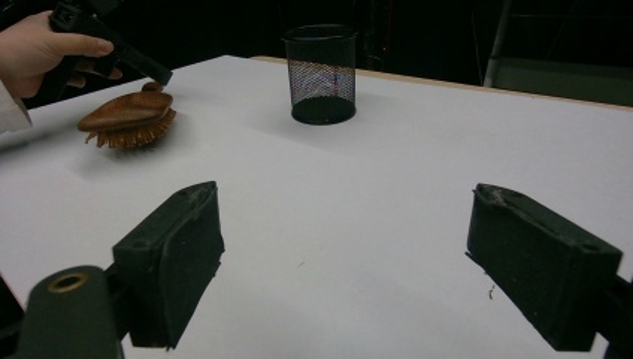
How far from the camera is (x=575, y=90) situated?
1.203m

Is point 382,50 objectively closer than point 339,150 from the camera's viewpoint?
No

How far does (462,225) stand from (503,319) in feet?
0.245

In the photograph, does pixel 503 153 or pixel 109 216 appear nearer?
pixel 109 216

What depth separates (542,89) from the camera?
129.4cm

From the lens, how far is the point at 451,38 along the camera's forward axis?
5.536ft

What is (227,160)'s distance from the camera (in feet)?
1.077

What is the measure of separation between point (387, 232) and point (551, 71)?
1419mm

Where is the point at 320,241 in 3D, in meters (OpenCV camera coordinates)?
(0.003, 0.044, 0.227)

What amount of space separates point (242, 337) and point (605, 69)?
158.6cm

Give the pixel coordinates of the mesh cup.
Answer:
[321,71]

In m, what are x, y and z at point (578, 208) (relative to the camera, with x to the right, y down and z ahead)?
(0.196, 0.022, 0.240)

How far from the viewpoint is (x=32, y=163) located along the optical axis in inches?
13.67

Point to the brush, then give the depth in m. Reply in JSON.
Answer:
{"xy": [127, 112], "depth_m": 0.329}

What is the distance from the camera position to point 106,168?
1.083ft

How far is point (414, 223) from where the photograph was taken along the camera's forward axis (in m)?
0.236

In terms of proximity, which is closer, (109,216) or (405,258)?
(405,258)

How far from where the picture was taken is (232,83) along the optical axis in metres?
0.549

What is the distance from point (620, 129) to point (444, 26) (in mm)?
1580
